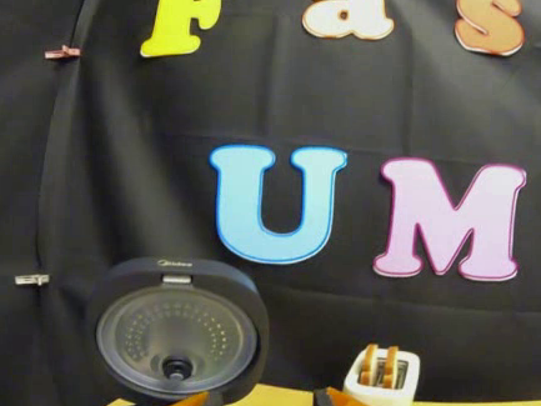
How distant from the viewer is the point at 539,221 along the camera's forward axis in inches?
31.95

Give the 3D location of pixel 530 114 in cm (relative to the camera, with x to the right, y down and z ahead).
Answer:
(63.7, -25.4, 82.6)

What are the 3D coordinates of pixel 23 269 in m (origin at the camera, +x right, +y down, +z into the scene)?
(-0.689, 0.203, 0.960)

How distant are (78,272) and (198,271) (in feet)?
2.56

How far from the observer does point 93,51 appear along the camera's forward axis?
1152 millimetres

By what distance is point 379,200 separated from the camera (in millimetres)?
922

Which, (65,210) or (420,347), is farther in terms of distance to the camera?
(65,210)

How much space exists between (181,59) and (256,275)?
0.71m

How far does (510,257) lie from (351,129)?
522 millimetres

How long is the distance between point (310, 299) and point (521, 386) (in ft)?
2.05

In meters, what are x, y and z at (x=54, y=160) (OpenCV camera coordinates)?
(-0.643, -0.146, 1.077)

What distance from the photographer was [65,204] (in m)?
1.08

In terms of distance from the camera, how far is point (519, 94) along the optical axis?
833 millimetres

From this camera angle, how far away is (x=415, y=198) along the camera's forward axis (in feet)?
2.95

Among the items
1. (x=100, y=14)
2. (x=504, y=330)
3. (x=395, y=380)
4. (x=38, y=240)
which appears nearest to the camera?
(x=395, y=380)

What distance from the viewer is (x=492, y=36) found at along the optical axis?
2.777 feet

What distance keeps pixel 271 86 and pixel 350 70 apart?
20.7 centimetres

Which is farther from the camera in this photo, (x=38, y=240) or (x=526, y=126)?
(x=38, y=240)

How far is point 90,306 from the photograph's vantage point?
1.444 ft

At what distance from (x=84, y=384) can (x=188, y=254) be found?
579mm

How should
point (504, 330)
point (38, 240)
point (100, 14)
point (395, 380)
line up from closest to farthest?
point (395, 380), point (504, 330), point (38, 240), point (100, 14)

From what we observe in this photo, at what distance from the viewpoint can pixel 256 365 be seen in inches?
19.78

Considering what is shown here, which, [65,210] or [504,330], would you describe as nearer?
[504,330]
